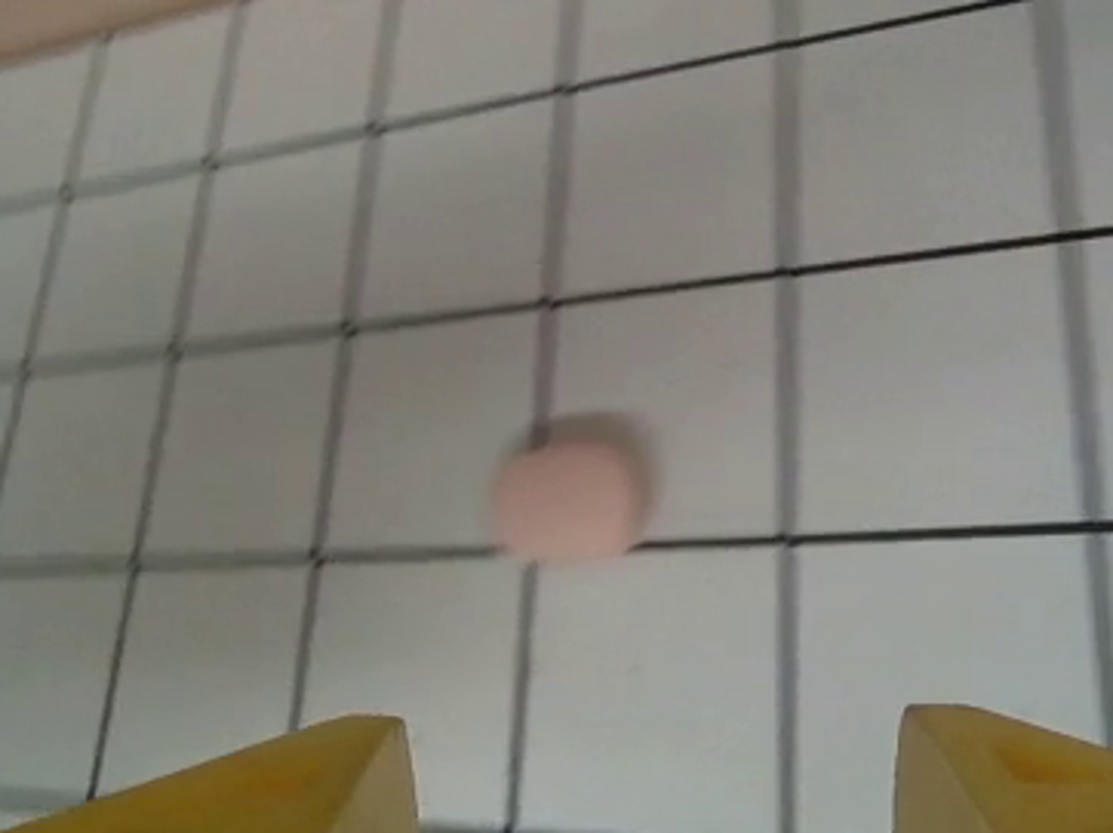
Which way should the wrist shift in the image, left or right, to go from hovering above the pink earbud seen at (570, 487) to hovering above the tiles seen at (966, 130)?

right

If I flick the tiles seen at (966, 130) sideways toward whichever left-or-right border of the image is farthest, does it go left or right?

left

